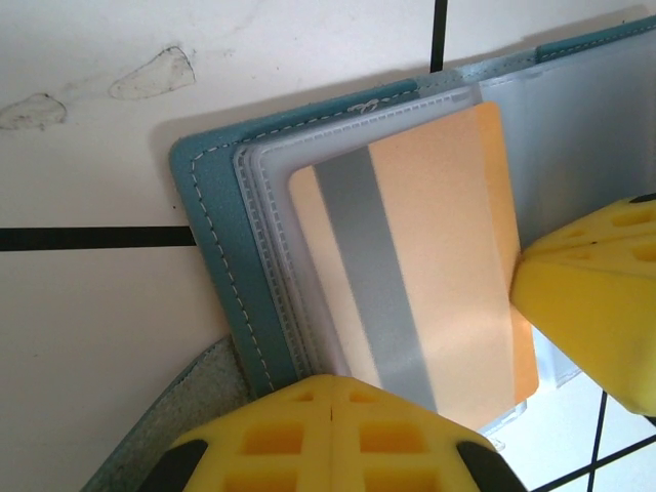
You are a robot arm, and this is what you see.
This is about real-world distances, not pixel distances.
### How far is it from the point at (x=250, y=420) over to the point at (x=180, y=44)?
Approximately 2.7 inches

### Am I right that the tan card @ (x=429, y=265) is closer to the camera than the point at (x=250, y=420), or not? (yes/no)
No

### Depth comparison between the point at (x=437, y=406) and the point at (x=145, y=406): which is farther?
The point at (x=437, y=406)

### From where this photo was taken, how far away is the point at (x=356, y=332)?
Approximately 3.5 inches

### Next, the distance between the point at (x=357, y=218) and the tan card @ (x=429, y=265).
Approximately 0.9 inches

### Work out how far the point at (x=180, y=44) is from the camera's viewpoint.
Approximately 2.9 inches

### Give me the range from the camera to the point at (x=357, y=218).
Approximately 3.3 inches

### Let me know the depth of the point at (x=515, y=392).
Approximately 4.5 inches

